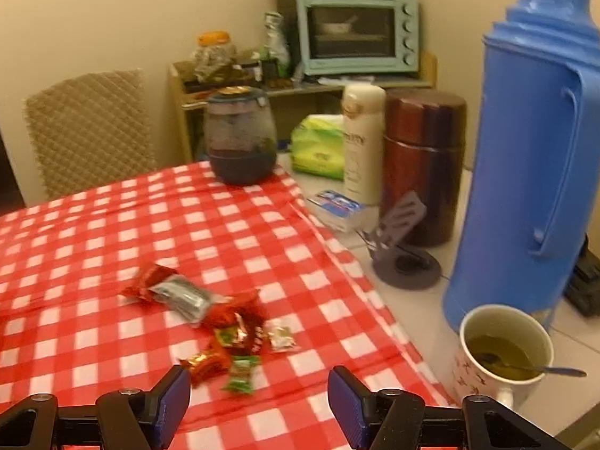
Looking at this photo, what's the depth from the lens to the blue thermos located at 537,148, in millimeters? 234 millimeters
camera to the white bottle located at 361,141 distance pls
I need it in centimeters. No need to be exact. 55 centimeters
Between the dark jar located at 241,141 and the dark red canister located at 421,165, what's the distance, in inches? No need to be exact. 12 inches
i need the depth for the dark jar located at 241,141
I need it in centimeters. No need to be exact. 65 centimeters
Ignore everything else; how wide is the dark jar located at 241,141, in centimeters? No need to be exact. 13 centimeters
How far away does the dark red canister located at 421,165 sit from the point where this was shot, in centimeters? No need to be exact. 45 centimeters
